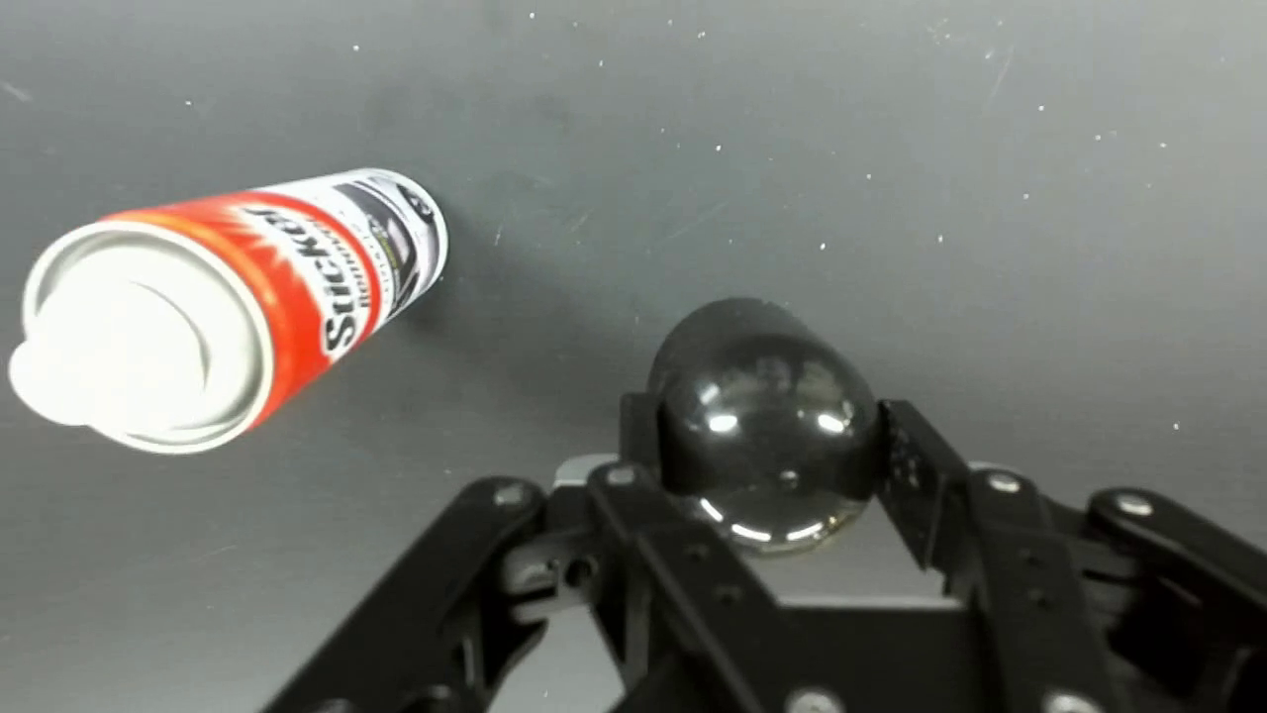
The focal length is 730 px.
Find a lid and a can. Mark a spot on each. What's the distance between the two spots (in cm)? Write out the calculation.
Lid: pixel (762, 396), depth ≈ 15.1 cm
Can: pixel (288, 277), depth ≈ 16.5 cm
Offset in the image plane ≈ 10.9 cm
Depth offset = 16.5 − 15.1 = 1.4 cm
Straight-line distance = √(offset in the image plane² + depth offset²) = √(10.9² + 1.4²) = 11.0 cm
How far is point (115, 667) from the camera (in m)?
0.363
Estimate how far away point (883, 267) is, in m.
0.291
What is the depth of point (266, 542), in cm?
33.7
